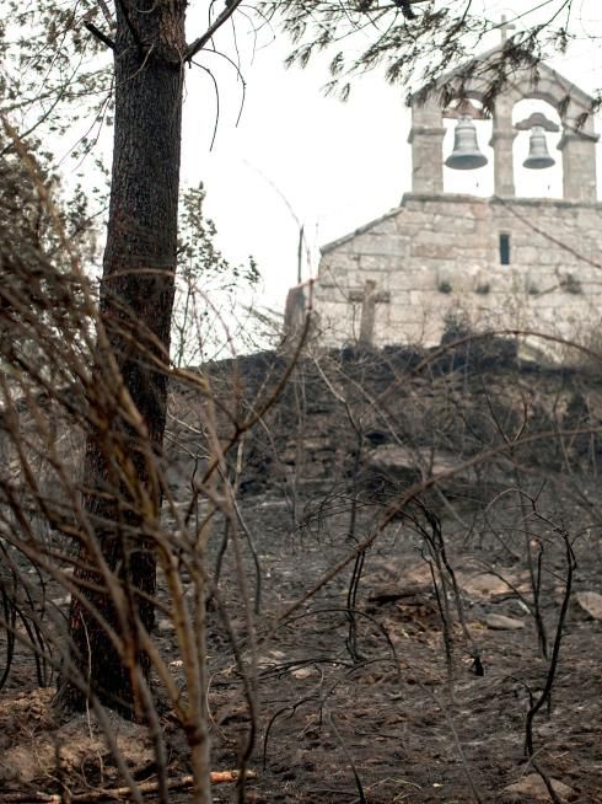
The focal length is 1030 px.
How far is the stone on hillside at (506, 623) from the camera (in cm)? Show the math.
Opposite edges: (483, 620), (524, 625)
Physical size ≈ 28.4 cm
Apparent size = √((524 - 483)² + (625 - 620)²) = 41 px
Distance from the camera = focal length × physical size / apparent size = 1030 × 28.4 / 41 = 713.5 cm
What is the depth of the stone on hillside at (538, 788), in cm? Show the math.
Opposite edges: (504, 788), (575, 792)
Physical size ≈ 27.0 cm
Apparent size = √((575 - 504)² + (792 - 788)²) = 71 px
Distance from the camera = focal length × physical size / apparent size = 1030 × 27.0 / 71 = 391.7 cm
